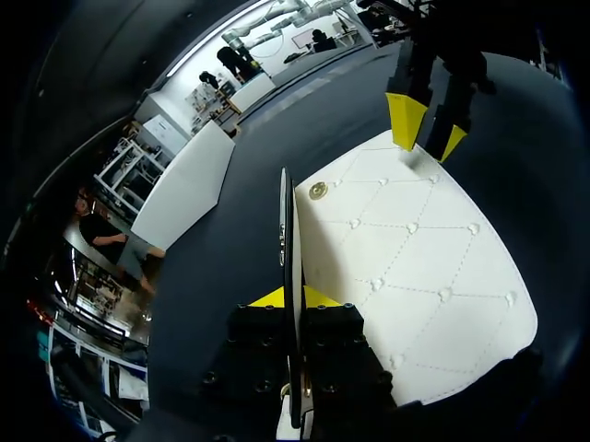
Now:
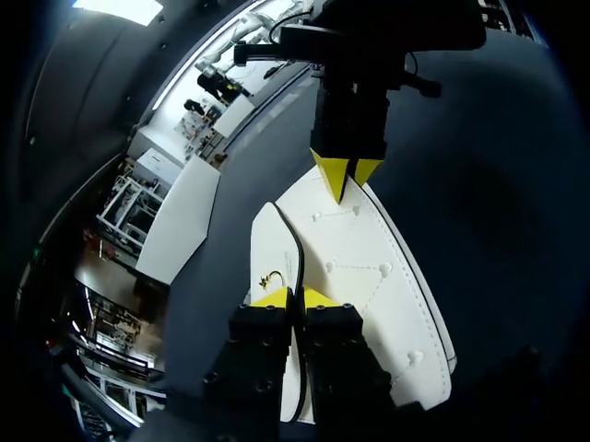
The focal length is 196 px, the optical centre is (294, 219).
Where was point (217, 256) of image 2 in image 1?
[228, 224]
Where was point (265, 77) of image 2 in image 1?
[286, 62]
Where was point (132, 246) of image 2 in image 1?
[125, 210]
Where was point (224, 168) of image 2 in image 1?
[239, 139]
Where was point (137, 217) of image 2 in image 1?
[135, 182]
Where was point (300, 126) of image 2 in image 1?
[334, 108]
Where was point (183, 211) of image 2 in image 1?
[195, 173]
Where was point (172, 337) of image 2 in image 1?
[162, 308]
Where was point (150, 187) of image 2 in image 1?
[152, 153]
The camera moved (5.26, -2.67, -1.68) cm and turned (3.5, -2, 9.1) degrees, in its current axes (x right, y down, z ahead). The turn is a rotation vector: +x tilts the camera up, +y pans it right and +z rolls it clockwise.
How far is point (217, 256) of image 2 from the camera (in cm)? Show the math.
Match in image 1: (228, 224)
Lens distortion: too large to triangulate
Depth by eye ≈ 38.2 cm
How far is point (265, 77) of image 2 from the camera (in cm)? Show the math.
Match in image 1: (286, 62)
Lens distortion: too large to triangulate
Depth by eye ≈ 397.0 cm
